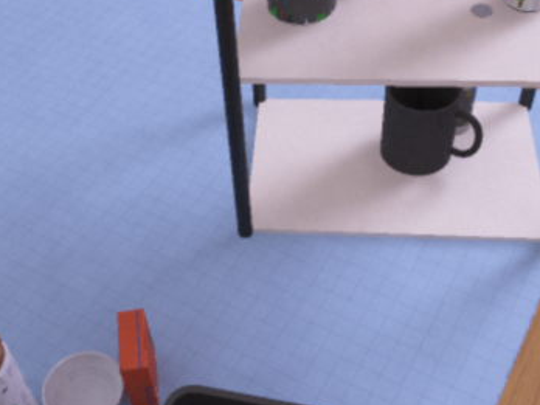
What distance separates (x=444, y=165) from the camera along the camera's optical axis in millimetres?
1043

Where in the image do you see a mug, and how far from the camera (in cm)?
(424, 132), 98.1 cm

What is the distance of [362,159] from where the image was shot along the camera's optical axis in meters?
1.06

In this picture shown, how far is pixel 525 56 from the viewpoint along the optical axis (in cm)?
81.6

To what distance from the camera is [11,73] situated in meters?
1.21

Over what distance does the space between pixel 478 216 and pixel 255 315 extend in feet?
0.97

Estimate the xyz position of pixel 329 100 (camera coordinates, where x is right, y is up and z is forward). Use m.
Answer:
(0.082, 0.141, 1.136)

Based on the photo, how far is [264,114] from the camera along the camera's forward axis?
44.22 inches

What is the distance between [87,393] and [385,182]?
43.8 centimetres

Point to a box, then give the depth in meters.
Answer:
[137, 360], 0.793 meters

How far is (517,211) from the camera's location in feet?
3.27

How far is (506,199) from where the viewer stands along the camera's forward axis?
1010 mm

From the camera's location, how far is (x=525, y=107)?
1111 mm

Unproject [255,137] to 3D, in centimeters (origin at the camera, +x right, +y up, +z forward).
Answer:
(-2.0, 8.8, 110.6)

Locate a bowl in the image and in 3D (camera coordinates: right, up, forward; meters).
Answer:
[83, 390], at (-0.197, -0.197, 0.867)
